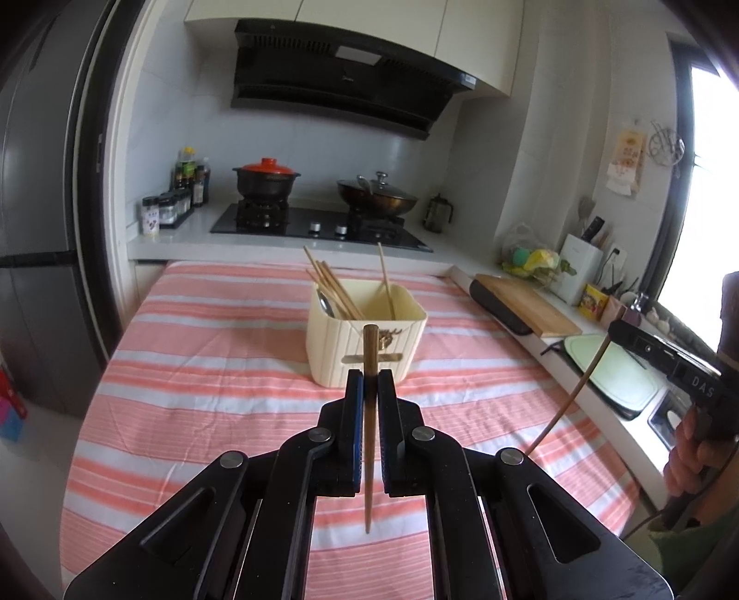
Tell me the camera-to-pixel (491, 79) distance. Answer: About 30.9 in
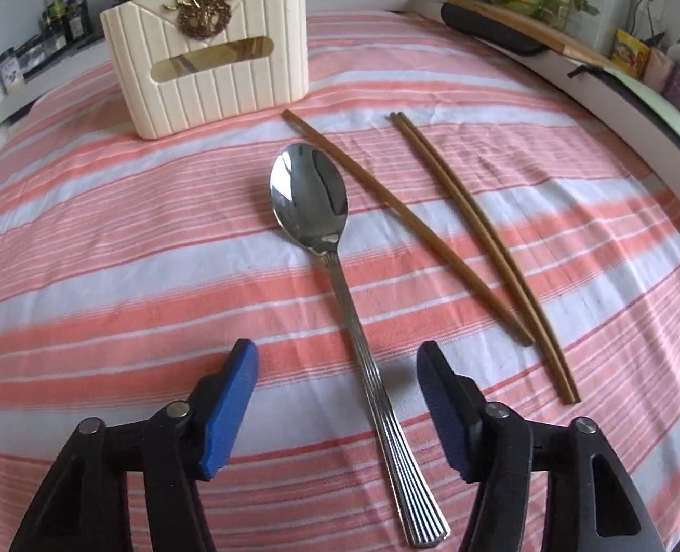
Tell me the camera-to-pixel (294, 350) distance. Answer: About 5.0 in
